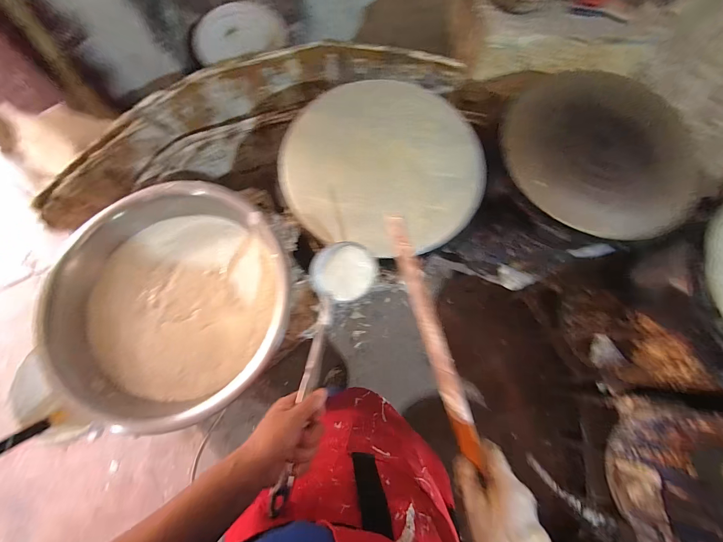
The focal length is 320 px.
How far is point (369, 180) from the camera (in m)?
0.603
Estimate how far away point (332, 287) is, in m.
0.394
